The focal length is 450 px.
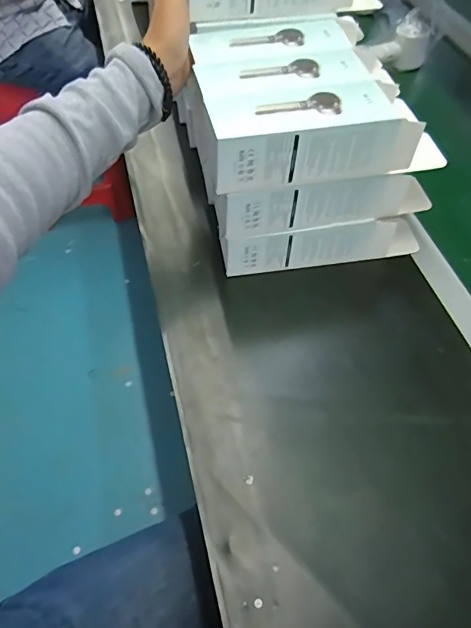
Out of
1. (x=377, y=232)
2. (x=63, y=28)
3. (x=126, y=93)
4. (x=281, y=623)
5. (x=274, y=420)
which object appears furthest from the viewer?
(x=63, y=28)

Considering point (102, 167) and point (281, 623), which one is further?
point (102, 167)

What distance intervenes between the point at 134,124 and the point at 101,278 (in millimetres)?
1064

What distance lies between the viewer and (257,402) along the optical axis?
0.427 metres

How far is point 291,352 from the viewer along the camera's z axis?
1.508 ft

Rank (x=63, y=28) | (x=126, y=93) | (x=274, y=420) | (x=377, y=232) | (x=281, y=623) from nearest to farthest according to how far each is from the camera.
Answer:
(x=281, y=623)
(x=126, y=93)
(x=274, y=420)
(x=377, y=232)
(x=63, y=28)

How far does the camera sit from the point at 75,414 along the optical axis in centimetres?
115.3

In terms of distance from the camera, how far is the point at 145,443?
3.705 ft

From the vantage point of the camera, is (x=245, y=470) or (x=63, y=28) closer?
(x=245, y=470)

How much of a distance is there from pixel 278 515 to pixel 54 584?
291 millimetres

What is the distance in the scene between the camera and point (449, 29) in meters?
0.795

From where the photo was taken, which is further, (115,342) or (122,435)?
(115,342)

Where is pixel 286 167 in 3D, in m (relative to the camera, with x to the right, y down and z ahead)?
(0.045, -0.130, 0.398)

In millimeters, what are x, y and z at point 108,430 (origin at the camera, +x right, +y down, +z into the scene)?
(-323, 297, 1143)

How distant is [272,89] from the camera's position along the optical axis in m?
0.404

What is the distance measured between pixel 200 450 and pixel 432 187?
453 mm

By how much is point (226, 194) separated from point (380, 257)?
0.717ft

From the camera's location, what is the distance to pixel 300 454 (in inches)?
15.65

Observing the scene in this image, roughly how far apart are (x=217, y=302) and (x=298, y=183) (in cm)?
15.5

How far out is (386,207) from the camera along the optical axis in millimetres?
473

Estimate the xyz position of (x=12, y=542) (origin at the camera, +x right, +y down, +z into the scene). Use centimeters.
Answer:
(-49.5, 50.7, 99.5)

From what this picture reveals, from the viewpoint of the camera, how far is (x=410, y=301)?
501 mm

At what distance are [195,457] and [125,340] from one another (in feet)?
3.060
